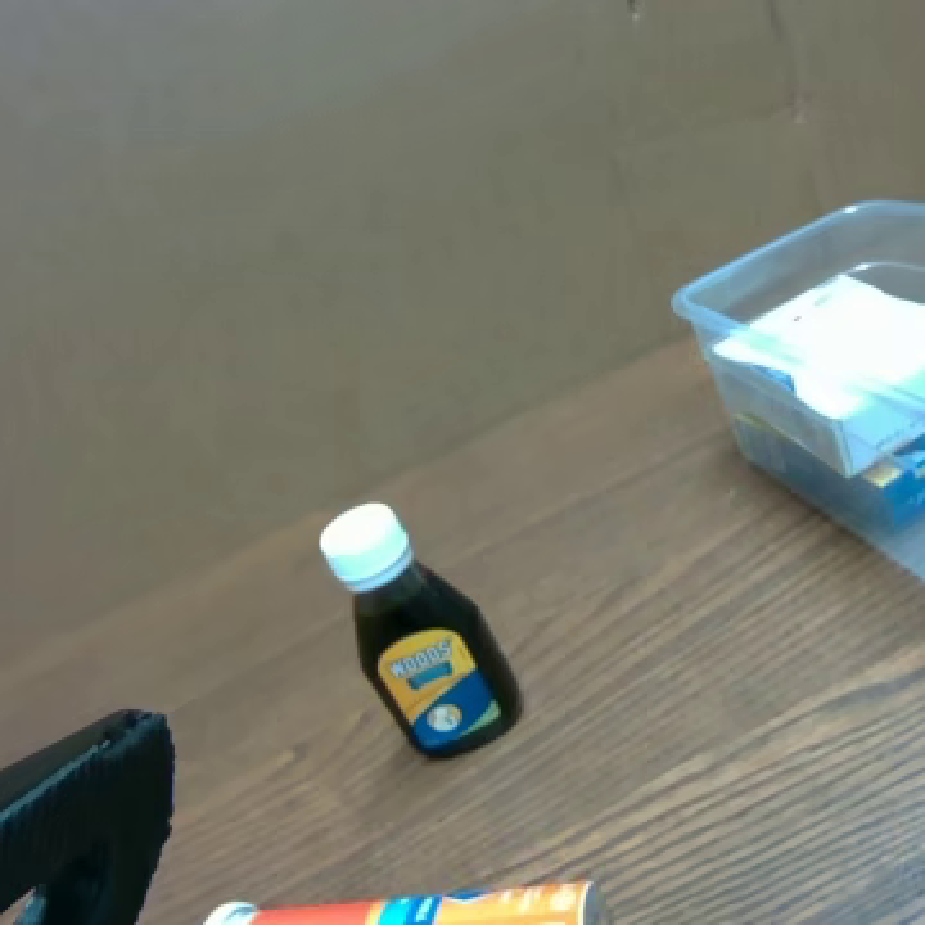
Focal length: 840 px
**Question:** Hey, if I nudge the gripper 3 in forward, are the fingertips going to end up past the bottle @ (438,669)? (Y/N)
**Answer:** N

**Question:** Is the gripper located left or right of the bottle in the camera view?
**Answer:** right

